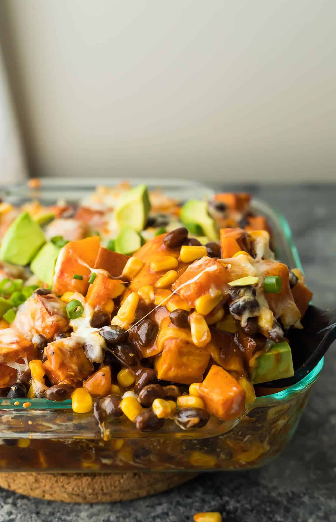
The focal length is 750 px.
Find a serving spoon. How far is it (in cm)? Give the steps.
Pixel: (308, 344)
Opposite edges: (282, 386), (329, 310)
Size in the image = √((329 − 282)² + (386 − 310)²) = 89 px
Real size ≈ 3.7 cm
Depth = focal length × real size / size in the image = 750 × 3.7 / 89 = 31.2 cm
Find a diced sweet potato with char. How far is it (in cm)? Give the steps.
Pixel: (75, 265)
Opposite edges: (60, 294), (93, 236)
Size in the image = √((93 − 60)² + (294 − 236)²) = 67 px
Real size ≈ 2.8 cm
Depth = focal length × real size / size in the image = 750 × 2.8 / 67 = 31.3 cm
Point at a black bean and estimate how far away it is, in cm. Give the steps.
Pixel: (191, 417)
Opposite edges: (175, 419), (209, 416)
Size in the image = √((209 − 175)² + (419 − 416)²) = 34 px
Real size ≈ 1.2 cm
Depth = focal length × real size / size in the image = 750 × 1.2 / 34 = 26.5 cm
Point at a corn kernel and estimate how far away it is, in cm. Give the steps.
Pixel: (199, 330)
Opposite edges: (194, 311), (203, 346)
Size in the image = √((203 − 194)² + (346 − 311)²) = 36 px
Real size ≈ 1.3 cm
Depth = focal length × real size / size in the image = 750 × 1.3 / 36 = 27.1 cm
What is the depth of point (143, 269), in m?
0.308
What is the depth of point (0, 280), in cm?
34.5
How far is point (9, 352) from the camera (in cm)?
29.2
